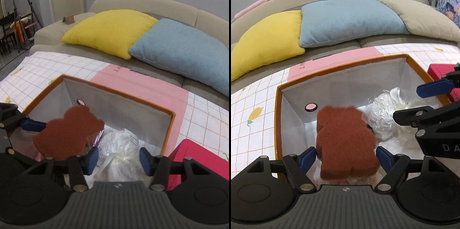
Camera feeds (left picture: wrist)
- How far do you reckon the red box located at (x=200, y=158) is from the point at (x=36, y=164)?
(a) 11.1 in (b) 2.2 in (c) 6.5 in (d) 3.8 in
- c
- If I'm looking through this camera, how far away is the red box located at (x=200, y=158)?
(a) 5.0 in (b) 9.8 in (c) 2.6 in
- a
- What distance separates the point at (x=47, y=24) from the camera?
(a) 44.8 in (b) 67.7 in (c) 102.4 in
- b
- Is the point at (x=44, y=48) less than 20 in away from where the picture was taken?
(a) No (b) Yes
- a
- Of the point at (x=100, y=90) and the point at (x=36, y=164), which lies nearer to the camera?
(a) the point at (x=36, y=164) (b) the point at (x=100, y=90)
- a
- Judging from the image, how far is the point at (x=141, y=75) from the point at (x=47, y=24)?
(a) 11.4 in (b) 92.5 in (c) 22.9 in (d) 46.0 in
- b
